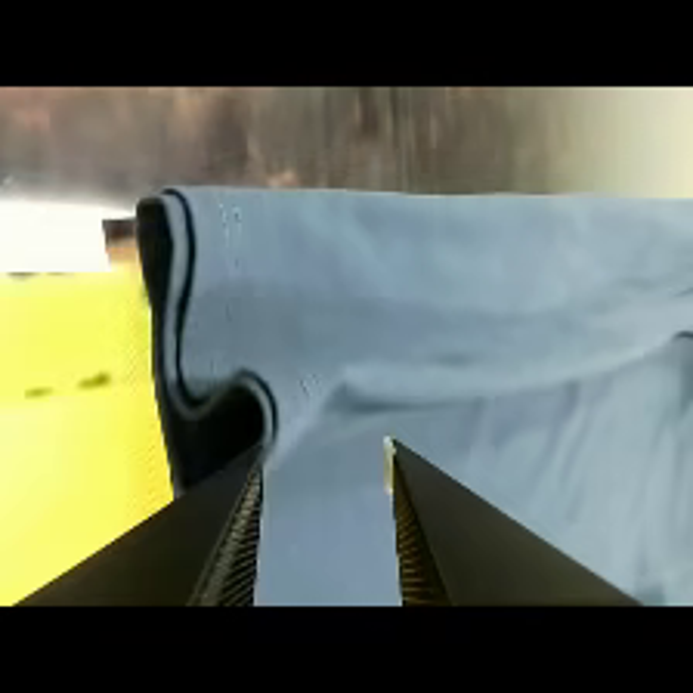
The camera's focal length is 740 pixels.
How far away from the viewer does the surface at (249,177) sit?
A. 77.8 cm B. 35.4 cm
B. 35.4 cm
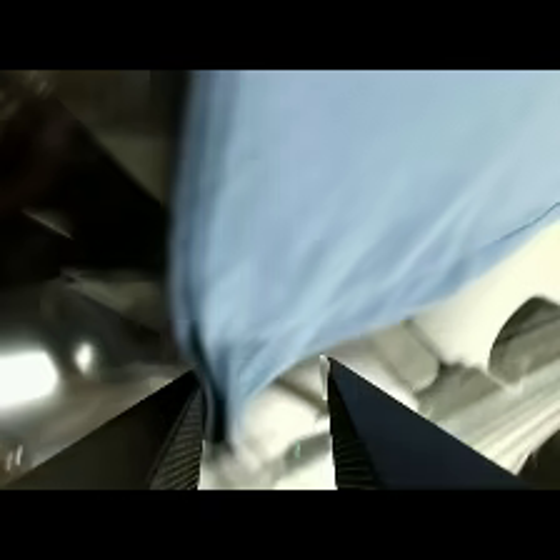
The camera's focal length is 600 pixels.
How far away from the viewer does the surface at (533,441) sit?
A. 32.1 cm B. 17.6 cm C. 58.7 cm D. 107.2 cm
C. 58.7 cm
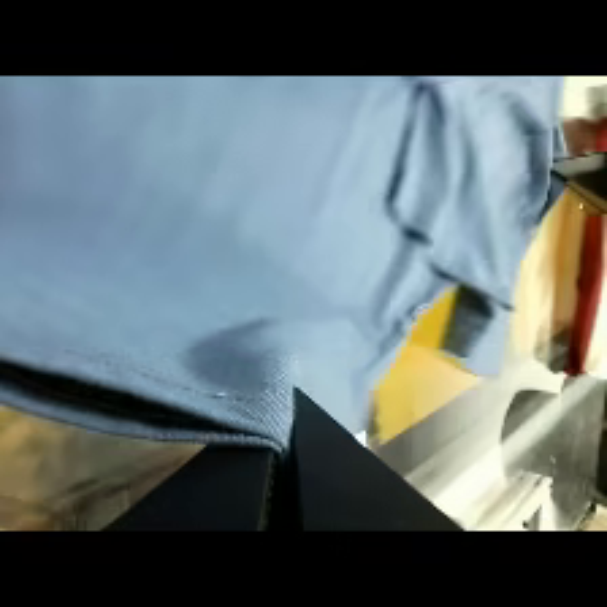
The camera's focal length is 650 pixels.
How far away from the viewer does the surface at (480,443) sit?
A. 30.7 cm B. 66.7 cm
B. 66.7 cm
